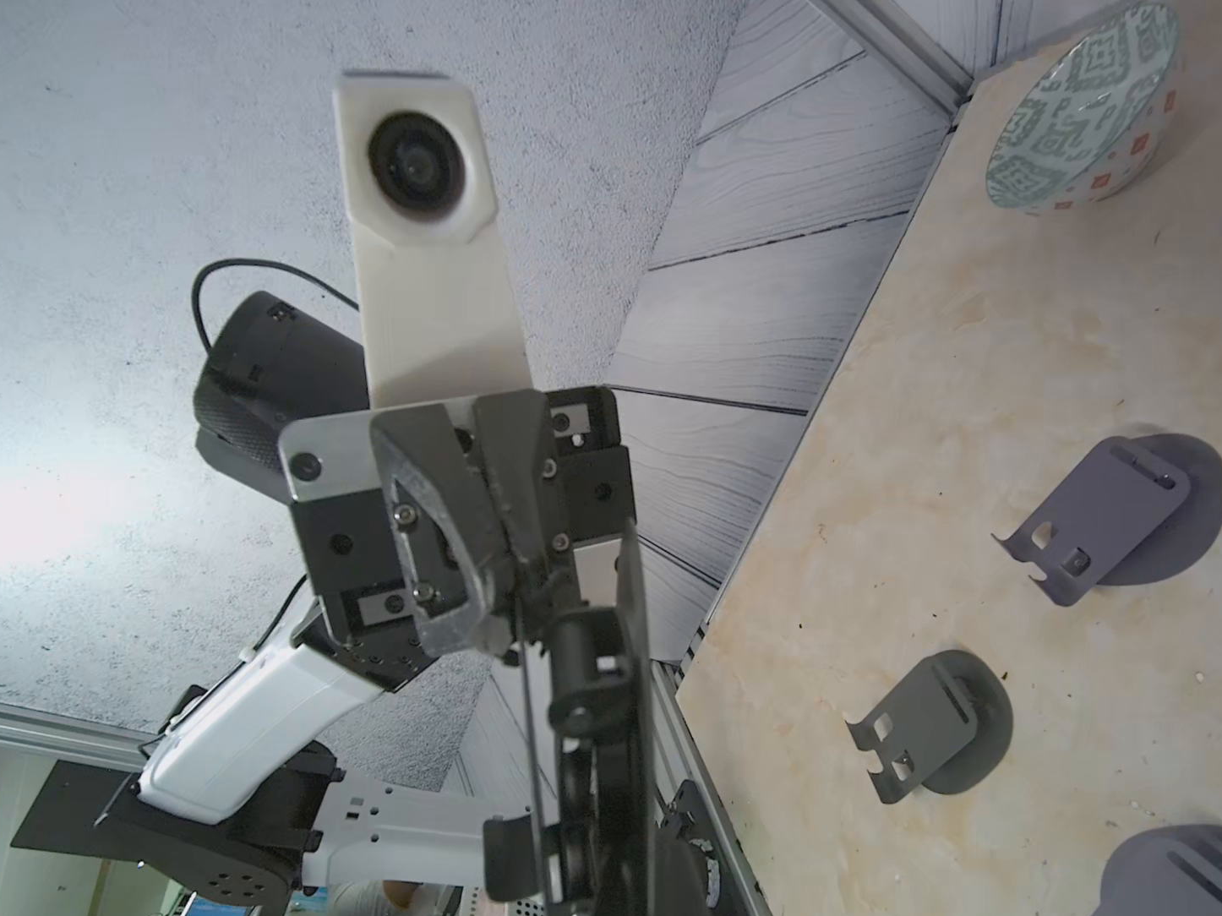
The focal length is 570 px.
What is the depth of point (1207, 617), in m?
0.269
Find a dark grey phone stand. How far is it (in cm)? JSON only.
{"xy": [938, 730], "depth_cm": 35.1}
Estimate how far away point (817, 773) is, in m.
0.451
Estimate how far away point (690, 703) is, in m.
0.643
